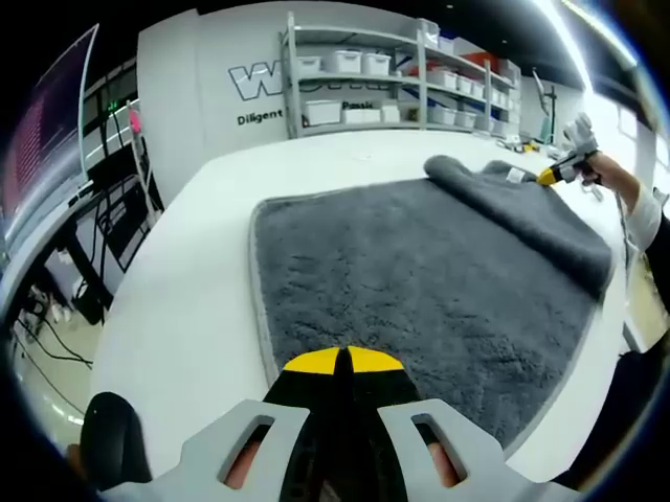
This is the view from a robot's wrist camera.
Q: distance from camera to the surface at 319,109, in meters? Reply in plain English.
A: 1.99 m from the camera.
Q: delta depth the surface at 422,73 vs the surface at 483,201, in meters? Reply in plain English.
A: Roughly 1.57 m farther from the camera.
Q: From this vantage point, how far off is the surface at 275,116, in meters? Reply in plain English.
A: About 2.16 m.
